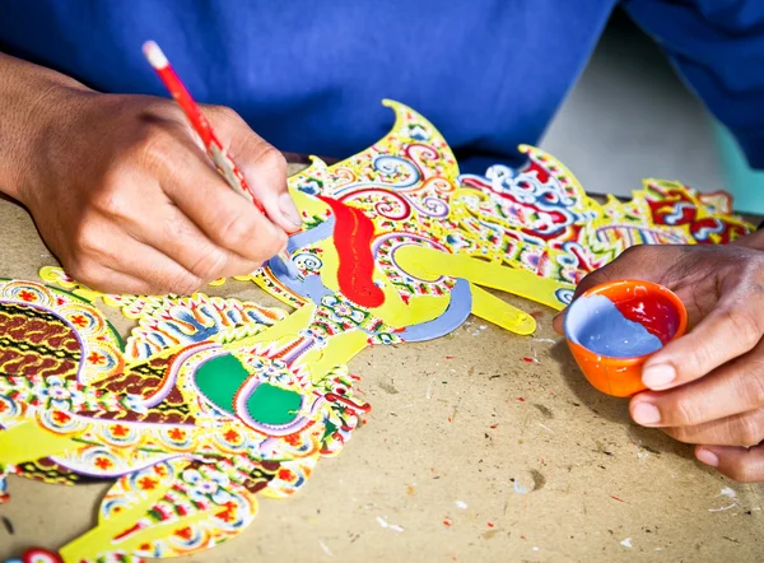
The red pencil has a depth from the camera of 23 in.
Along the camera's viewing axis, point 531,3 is 34 in out.
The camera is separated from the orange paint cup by 25 in.
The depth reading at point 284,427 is 25 in.
